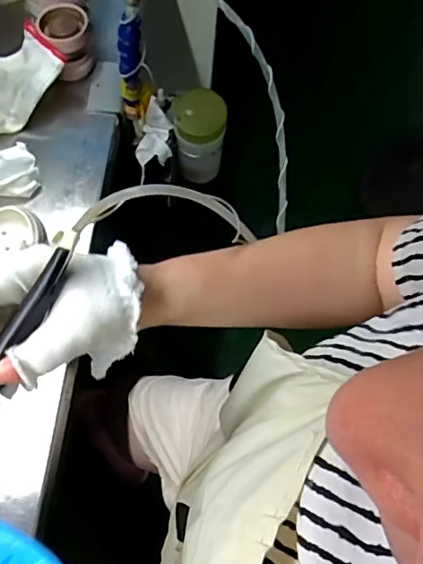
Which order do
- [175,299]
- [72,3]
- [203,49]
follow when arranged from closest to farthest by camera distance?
[175,299], [72,3], [203,49]

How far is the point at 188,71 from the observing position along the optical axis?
1084 mm

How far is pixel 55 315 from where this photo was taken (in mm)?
304

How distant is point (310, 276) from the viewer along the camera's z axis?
39.4 centimetres

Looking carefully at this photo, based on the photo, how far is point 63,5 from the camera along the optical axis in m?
0.727

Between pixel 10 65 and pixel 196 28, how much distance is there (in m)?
0.387

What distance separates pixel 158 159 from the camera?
788 millimetres

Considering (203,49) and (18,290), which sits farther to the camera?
(203,49)

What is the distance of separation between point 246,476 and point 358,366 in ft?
0.281

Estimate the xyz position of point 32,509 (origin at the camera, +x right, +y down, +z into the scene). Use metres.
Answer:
(-0.183, 0.233, 0.517)

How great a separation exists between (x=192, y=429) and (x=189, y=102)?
1.488 feet

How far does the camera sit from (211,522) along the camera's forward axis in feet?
0.925

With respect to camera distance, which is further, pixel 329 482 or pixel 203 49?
pixel 203 49

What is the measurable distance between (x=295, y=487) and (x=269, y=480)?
0.58 inches

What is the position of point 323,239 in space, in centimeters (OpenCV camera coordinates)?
(8.3, -3.0, 41.2)

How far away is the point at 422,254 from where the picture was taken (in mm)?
342

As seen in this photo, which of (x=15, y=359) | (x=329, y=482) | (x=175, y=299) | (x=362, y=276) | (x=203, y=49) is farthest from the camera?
(x=203, y=49)

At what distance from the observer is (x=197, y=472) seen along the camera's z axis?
0.500 meters

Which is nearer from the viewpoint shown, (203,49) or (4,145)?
(4,145)

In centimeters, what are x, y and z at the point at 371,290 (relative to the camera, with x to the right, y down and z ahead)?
(11.7, 0.7, 40.8)

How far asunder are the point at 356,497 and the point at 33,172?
1.859 feet

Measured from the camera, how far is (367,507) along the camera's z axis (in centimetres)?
23.1

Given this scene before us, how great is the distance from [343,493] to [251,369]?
14.0cm
